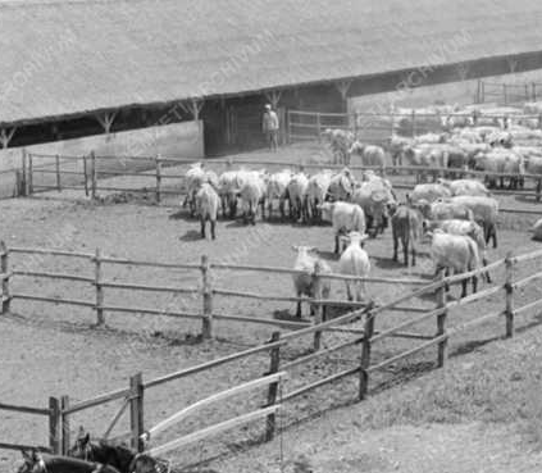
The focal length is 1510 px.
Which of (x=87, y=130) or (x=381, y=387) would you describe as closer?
(x=381, y=387)

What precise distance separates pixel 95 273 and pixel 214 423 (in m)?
6.18

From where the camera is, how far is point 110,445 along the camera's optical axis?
1142cm

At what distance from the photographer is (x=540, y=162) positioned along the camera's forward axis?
2805 cm

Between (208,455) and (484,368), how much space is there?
379 cm

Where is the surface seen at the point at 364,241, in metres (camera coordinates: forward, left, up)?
(24.25, -1.50, -0.08)

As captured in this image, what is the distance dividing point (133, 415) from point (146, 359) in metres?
4.53

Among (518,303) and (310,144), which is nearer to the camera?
(518,303)

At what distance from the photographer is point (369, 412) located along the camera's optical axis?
50.6 feet

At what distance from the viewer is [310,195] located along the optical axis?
26.7m

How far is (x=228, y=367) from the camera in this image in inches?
679

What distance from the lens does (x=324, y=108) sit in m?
40.9

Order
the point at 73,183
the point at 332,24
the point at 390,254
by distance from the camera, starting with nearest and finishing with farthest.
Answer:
the point at 390,254
the point at 73,183
the point at 332,24

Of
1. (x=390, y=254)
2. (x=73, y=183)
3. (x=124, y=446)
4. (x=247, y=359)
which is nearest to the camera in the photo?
(x=124, y=446)

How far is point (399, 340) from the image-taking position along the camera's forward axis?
57.7 feet

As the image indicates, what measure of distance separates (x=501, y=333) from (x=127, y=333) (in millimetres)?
4644

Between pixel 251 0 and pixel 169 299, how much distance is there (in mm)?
24230

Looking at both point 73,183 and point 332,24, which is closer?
point 73,183

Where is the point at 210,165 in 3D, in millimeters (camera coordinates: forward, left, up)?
(33574, 1328, 1562)

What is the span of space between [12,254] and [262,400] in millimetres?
9037

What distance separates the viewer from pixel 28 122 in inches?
1245

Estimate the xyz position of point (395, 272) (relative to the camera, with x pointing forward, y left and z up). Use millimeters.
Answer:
(22275, -1834, -529)

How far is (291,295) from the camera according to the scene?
68.9 feet
